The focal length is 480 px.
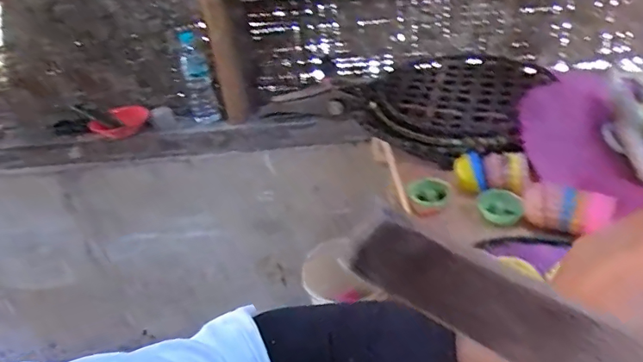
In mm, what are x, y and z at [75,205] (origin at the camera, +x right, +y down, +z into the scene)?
(-721, 72, 1419)

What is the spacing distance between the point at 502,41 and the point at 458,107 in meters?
0.428

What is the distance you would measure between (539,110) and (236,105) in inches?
32.02

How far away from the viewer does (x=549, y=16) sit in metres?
1.168

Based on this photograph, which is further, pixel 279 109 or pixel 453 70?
pixel 279 109

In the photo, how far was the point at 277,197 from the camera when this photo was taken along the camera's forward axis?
1.335 meters

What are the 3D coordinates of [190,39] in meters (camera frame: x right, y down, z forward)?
(-0.338, -0.367, 1.253)

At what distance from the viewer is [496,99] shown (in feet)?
3.017

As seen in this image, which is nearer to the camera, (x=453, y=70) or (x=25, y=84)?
(x=453, y=70)

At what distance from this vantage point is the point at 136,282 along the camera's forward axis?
4.816 feet

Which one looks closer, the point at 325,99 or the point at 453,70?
the point at 453,70

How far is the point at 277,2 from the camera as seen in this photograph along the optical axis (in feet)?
4.027

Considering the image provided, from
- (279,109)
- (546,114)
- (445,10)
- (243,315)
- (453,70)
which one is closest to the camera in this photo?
(243,315)

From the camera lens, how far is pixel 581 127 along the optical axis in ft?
2.689

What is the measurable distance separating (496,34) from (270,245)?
823 millimetres

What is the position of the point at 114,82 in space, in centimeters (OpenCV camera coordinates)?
(-56.6, -27.0, 132.3)

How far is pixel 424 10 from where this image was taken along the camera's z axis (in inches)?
46.90

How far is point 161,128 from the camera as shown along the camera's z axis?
4.313 feet

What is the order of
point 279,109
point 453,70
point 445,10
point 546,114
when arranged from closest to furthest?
point 546,114 → point 453,70 → point 445,10 → point 279,109

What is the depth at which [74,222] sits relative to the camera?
4.705 ft

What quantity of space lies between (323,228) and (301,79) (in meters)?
0.412

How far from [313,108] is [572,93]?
63.2 cm

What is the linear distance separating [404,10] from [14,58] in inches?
40.42
